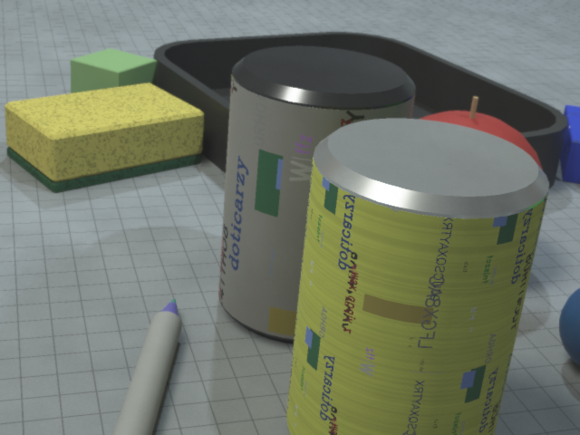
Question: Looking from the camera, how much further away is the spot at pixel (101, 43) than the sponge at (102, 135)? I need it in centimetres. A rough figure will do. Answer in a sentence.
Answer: The distance from the camera to the spot at pixel (101, 43) exceeds that to the sponge at (102, 135) by 28 cm.

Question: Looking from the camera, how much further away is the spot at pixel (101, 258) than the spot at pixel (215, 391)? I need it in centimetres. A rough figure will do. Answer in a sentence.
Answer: The distance from the camera to the spot at pixel (101, 258) exceeds that to the spot at pixel (215, 391) by 9 cm.

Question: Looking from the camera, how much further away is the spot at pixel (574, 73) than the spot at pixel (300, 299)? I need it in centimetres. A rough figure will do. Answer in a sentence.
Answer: The distance from the camera to the spot at pixel (574, 73) exceeds that to the spot at pixel (300, 299) by 52 cm.

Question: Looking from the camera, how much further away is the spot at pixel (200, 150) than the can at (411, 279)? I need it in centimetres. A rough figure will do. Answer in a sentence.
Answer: The distance from the camera to the spot at pixel (200, 150) exceeds that to the can at (411, 279) by 28 cm.

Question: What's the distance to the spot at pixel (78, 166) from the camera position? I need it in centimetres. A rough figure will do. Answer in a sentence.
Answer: In this image, the depth of the spot at pixel (78, 166) is roughly 50 cm.

